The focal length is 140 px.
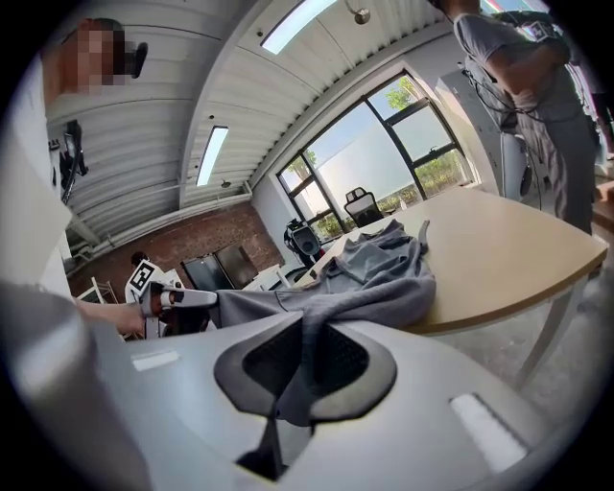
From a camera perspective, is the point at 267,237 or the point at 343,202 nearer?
the point at 343,202

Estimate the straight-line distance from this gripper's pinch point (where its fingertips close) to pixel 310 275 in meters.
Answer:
0.653

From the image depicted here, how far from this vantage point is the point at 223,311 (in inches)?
8.55

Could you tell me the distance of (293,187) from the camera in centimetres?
344.8

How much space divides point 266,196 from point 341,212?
6.438 feet

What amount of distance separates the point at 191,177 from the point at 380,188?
137.06 inches

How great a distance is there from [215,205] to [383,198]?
3.577 meters

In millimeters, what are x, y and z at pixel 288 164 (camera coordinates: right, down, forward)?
(-538, -1840, 3232)

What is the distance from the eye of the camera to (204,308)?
204mm

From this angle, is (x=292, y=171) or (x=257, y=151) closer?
(x=257, y=151)

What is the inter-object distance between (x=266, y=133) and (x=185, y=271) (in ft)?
8.536

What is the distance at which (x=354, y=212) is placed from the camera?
7.260 ft

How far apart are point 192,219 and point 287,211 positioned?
2218mm

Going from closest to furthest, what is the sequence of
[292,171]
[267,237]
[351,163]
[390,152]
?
[390,152] → [351,163] → [292,171] → [267,237]

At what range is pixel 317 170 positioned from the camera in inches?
115.56

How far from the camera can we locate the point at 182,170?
1.591 metres

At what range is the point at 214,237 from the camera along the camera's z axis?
2974mm

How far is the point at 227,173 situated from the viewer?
106.66 inches

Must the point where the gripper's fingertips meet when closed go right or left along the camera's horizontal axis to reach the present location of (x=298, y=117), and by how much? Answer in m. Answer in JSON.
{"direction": "left", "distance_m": 0.213}

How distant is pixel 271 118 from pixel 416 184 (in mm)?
2663

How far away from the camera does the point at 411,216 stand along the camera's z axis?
0.730 meters

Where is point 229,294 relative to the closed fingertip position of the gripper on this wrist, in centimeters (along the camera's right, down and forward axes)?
(-13.8, 4.5, 12.5)

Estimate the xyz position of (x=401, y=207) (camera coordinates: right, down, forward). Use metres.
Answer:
(1.654, -0.603, 2.351)

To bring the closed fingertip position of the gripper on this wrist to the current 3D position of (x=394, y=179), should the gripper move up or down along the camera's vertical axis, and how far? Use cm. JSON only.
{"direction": "up", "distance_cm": 112.5}

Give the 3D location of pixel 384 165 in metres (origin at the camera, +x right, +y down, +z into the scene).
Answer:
(1.297, -1.328, 2.223)

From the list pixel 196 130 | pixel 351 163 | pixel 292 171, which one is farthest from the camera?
pixel 292 171

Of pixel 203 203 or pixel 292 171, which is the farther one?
pixel 292 171
